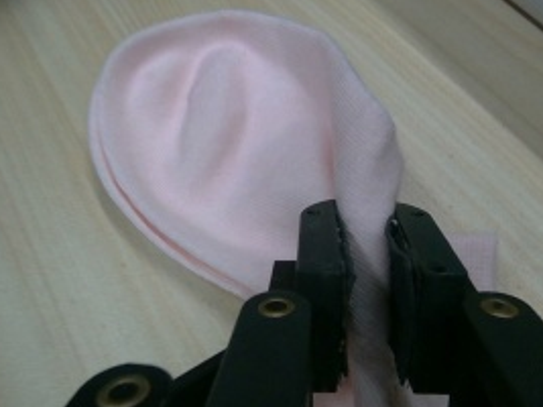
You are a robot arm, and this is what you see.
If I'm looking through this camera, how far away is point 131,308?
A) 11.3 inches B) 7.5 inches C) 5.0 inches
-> C
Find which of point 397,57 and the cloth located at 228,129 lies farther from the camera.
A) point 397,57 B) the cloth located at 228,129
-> A
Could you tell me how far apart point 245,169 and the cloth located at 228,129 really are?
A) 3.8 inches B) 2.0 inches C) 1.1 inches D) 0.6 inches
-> D
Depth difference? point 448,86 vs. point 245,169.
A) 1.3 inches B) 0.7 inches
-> A
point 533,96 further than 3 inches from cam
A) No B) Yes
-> B
